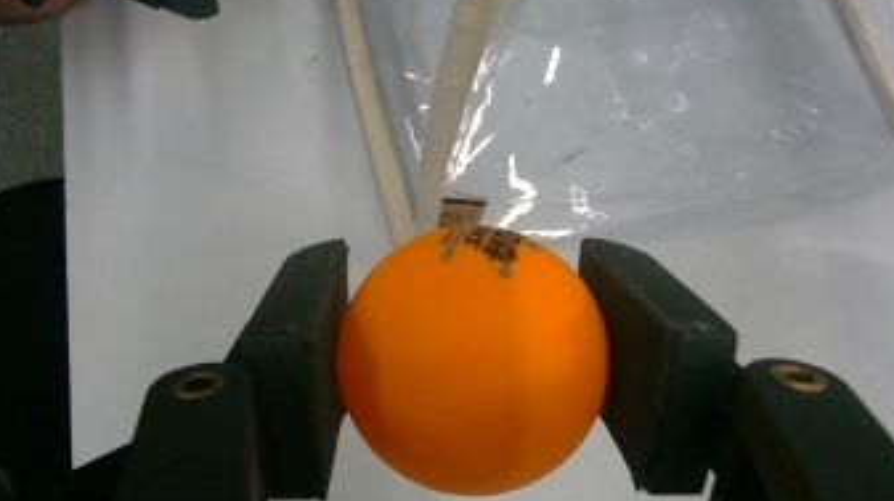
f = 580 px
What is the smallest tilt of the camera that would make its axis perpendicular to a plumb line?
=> 72 degrees.
